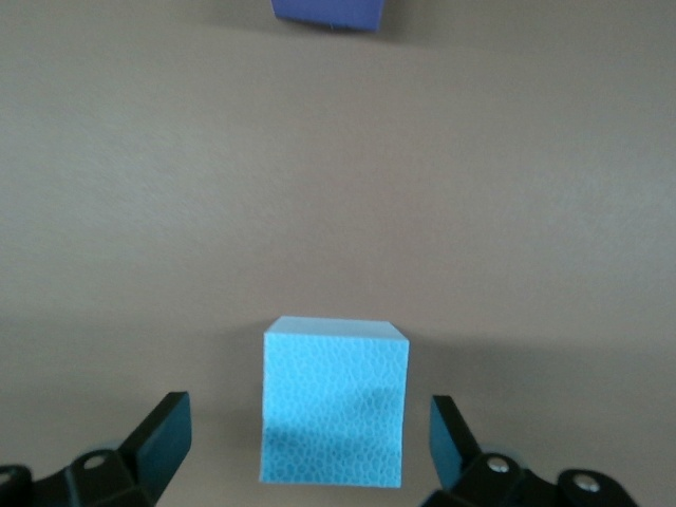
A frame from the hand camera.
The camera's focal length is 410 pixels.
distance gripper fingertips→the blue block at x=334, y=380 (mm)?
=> 12
